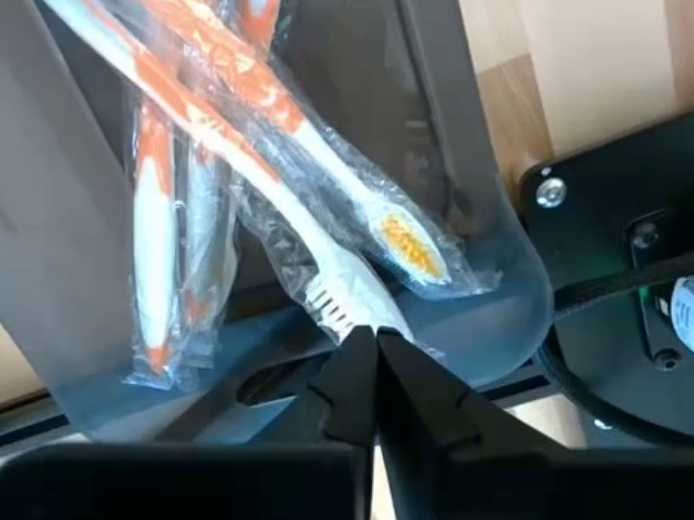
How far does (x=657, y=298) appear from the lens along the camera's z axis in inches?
6.48

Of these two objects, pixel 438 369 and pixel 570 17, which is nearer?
pixel 438 369

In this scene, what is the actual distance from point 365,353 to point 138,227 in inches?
3.79

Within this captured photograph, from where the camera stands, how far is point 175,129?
0.14m

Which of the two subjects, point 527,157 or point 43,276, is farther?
point 43,276

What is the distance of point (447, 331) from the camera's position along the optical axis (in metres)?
0.15

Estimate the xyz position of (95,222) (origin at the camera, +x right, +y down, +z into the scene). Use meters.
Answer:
(-0.105, -0.015, 0.197)

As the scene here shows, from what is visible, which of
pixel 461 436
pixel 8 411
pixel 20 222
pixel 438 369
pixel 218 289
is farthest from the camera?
pixel 8 411

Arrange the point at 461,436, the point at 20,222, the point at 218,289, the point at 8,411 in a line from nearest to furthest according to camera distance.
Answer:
the point at 461,436, the point at 218,289, the point at 20,222, the point at 8,411

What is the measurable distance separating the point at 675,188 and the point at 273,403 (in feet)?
0.49

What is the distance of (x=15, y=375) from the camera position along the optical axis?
23.2cm

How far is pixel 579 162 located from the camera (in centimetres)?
16.0

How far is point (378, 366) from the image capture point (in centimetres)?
8.6

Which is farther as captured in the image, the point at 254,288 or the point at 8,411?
the point at 8,411

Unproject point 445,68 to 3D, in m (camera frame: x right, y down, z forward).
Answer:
(0.035, -0.067, 0.171)

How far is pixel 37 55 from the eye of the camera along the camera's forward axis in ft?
0.56

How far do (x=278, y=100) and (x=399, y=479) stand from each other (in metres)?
0.11

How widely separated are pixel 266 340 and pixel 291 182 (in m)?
0.06

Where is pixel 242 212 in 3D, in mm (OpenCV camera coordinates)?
(-34, -15, 154)

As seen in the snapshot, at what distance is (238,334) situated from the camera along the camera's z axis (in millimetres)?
187

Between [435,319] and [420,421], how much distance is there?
0.273ft

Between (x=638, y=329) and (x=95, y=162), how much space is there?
0.22 metres

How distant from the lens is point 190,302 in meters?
0.16
